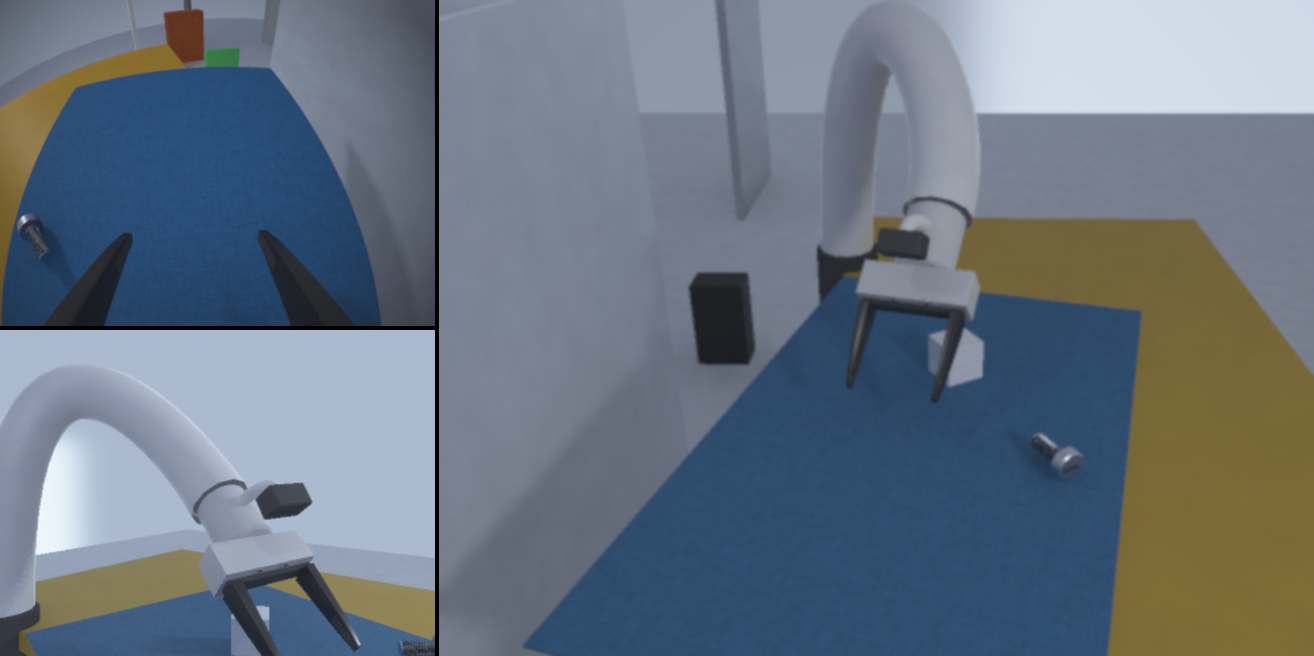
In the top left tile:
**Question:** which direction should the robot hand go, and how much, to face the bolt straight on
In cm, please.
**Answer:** 15.5 cm left; 2.5 cm down

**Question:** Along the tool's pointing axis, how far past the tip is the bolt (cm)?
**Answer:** 1.8 cm

